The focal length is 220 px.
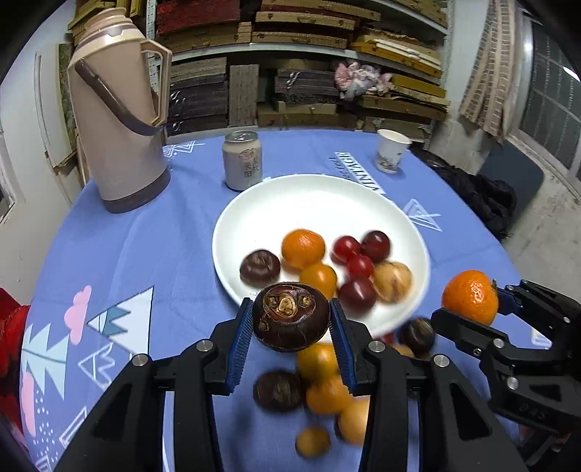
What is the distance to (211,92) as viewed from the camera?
3.194 feet

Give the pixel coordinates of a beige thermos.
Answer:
[120, 108]

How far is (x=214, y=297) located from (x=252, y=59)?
1.31m

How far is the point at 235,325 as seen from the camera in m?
0.09

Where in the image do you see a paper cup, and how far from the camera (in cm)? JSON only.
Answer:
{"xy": [391, 150], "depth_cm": 40.0}

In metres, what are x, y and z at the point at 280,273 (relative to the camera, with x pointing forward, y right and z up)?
(0.232, -0.012, -0.027)

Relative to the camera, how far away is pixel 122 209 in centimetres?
31.6

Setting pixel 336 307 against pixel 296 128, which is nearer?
pixel 336 307

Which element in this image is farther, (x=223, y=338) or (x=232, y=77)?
(x=232, y=77)

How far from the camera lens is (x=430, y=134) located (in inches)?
49.90

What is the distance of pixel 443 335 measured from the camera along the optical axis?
10.6cm

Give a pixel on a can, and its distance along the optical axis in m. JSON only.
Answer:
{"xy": [242, 159], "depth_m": 0.316}

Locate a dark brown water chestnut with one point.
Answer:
[290,317]

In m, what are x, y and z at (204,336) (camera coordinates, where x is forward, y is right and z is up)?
(0.196, -0.086, -0.088)

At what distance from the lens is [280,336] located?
103mm

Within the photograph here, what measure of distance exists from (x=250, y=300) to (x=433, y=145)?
6.362ft

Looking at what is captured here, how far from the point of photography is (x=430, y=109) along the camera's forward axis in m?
1.09

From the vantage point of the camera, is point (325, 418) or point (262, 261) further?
point (262, 261)

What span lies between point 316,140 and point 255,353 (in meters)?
0.51

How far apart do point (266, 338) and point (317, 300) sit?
32mm

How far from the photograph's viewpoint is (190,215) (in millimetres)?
313
